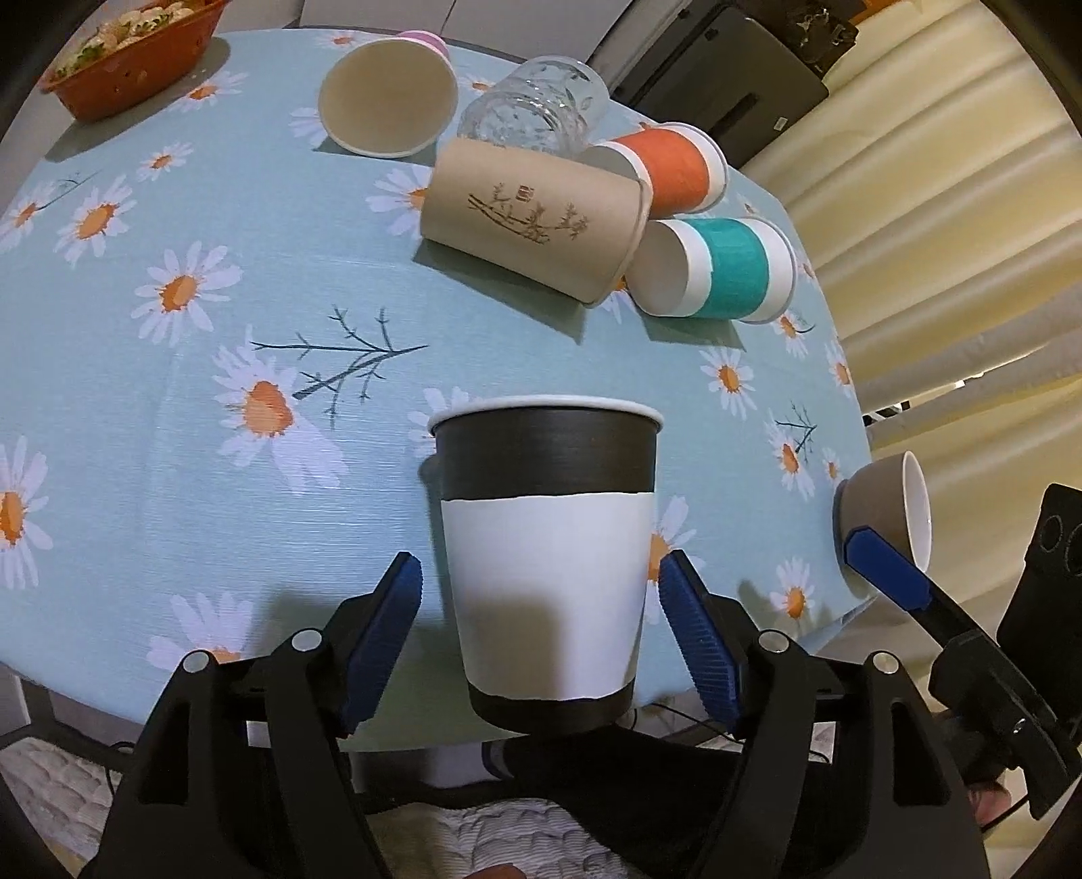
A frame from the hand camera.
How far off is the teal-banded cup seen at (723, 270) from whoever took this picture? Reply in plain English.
Maybe 19.1 centimeters.

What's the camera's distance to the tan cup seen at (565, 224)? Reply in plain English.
Somewhere near 14.9 centimeters.

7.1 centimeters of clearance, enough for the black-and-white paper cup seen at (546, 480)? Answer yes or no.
yes

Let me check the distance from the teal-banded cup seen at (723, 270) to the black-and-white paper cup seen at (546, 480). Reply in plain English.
Roughly 16.7 centimeters.

